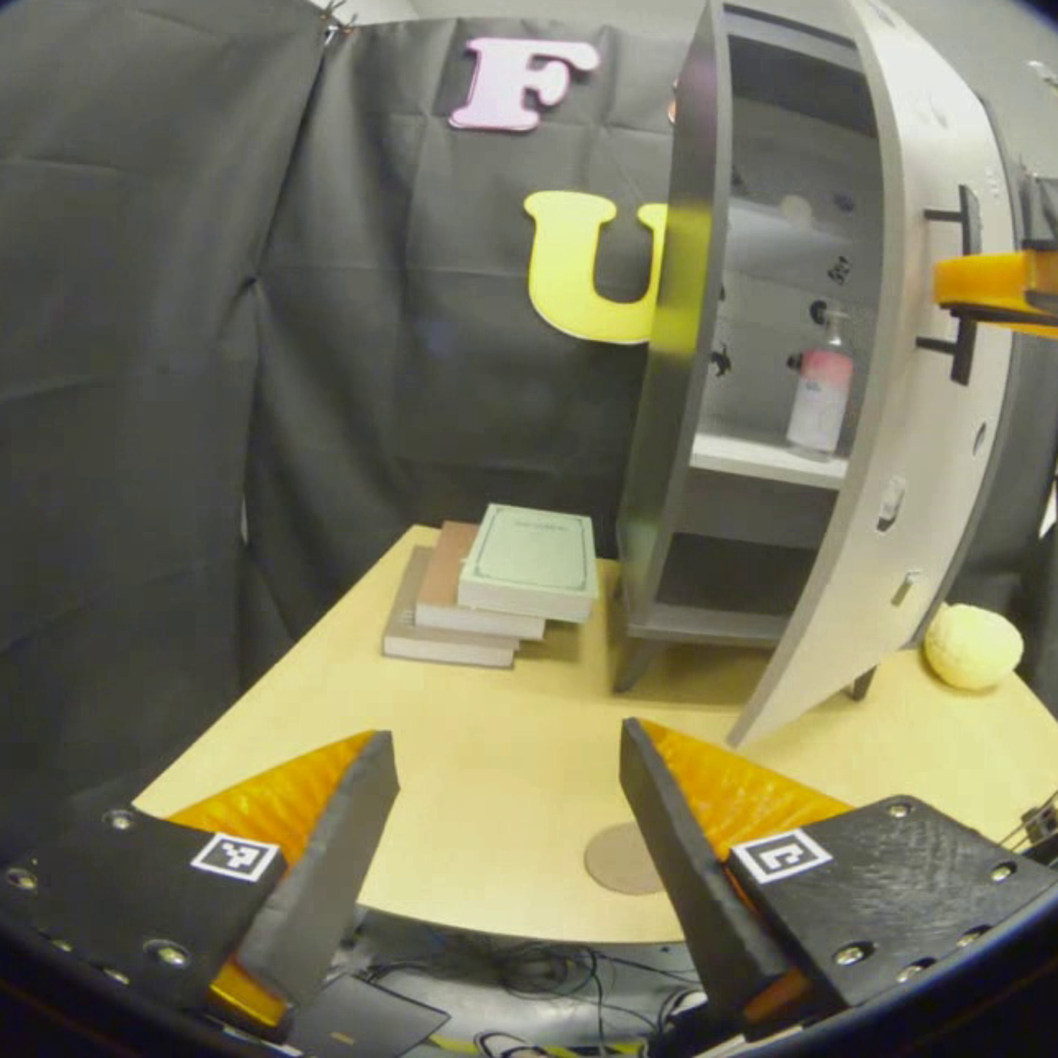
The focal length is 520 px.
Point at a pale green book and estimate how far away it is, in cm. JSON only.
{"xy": [529, 575], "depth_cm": 69.1}
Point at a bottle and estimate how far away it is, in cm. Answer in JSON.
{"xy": [828, 362], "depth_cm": 52.0}
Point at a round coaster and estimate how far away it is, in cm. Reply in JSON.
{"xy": [616, 858], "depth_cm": 35.9}
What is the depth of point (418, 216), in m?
0.903
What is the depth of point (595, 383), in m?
0.967
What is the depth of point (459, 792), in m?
0.439
